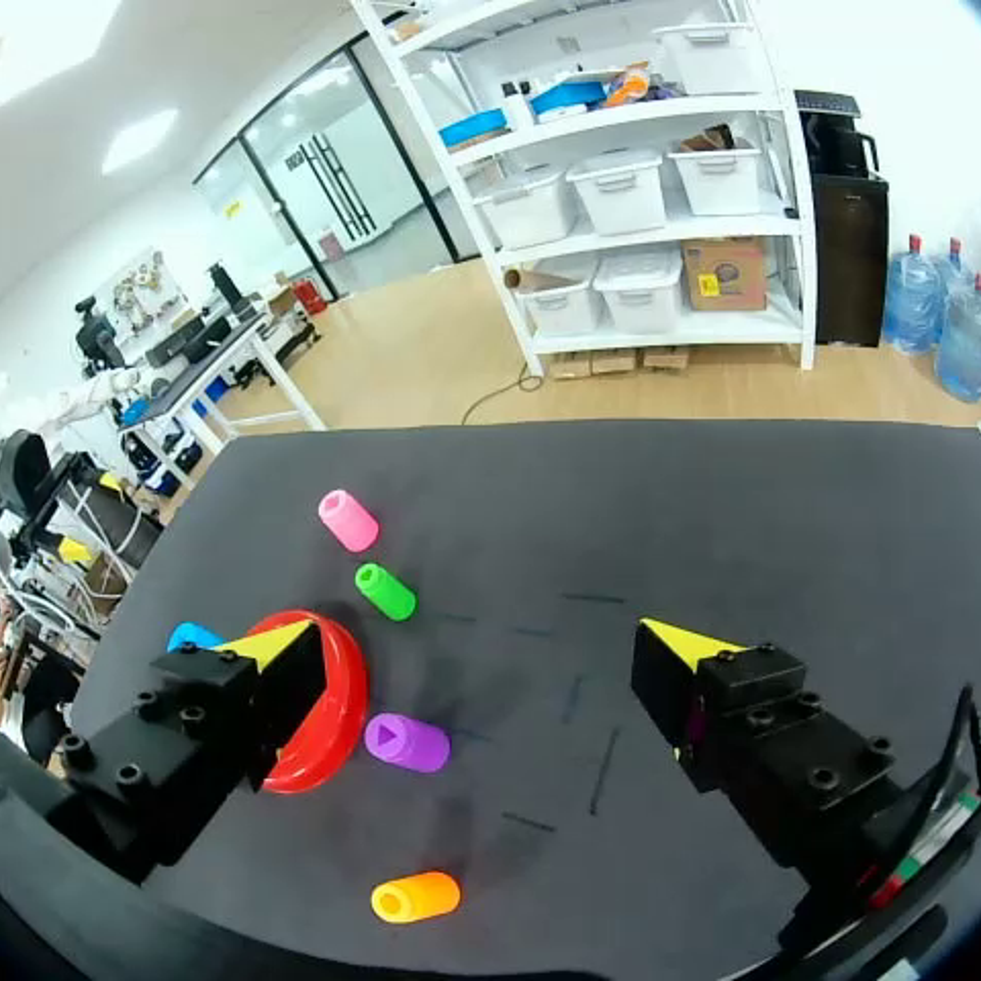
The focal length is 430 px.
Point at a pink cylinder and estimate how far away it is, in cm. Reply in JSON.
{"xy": [342, 511], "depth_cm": 38.2}
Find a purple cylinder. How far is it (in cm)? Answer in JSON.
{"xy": [401, 740], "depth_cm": 21.3}
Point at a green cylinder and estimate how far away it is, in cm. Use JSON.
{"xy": [391, 597], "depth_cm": 31.8}
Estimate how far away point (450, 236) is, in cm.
310.5
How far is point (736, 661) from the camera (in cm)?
7.2
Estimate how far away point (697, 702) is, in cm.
7.1
